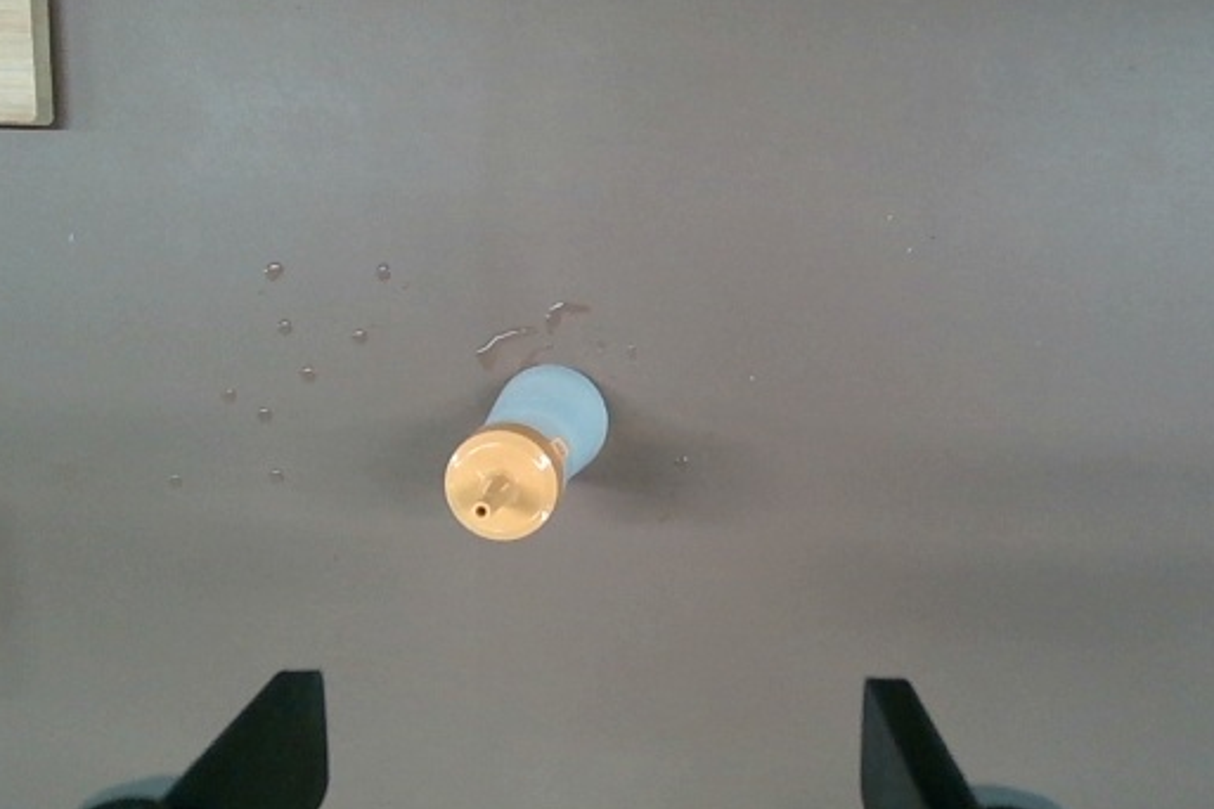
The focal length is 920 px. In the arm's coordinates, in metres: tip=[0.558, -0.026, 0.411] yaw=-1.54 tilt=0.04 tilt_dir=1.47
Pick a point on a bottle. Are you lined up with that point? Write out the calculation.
Bottle: pixel (543, 431)
Spot straight below the gripper: (667, 385)
Error right in the picture: about -0.057 m
Error up in the picture: about -0.003 m
Picture right, in the arm's axes = (cos(yaw), sin(yaw)) = (cos(-1.54), sin(-1.54)) = (0.031, -1.000)
Picture up, in the arm's axes = (-sin(yaw), cos(yaw)) = (1.000, 0.031)
Move = error right * picture right + error up * picture up = -0.057 * (0.031, -1.000) + (-0.003) * (1.000, 0.031) = (-0.005, 0.057) m
Target = tip + move = (0.558, -0.026) + (-0.005, 0.057) = (0.553, 0.031) m
Distance to move = sqrt((-0.005)^2 + 0.057^2) = 0.057 m
Lined up (within 0.02 m)? 0.057 >= 0.02, so no
